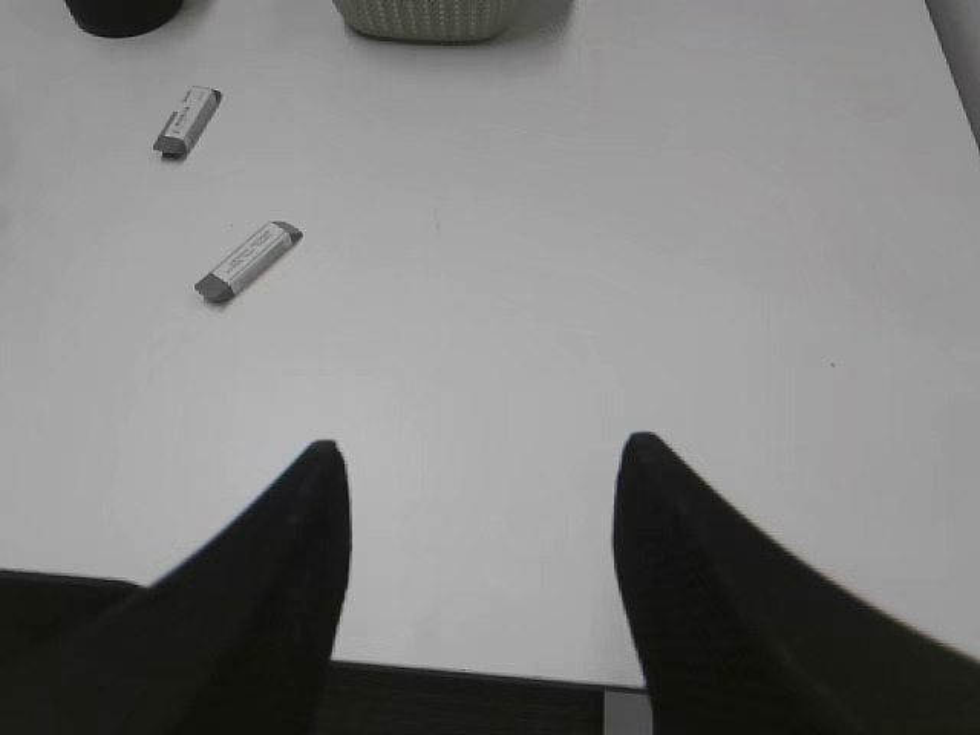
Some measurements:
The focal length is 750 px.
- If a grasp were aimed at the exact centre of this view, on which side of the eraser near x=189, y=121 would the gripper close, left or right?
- Right.
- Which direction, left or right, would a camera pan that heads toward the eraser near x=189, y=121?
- Left.
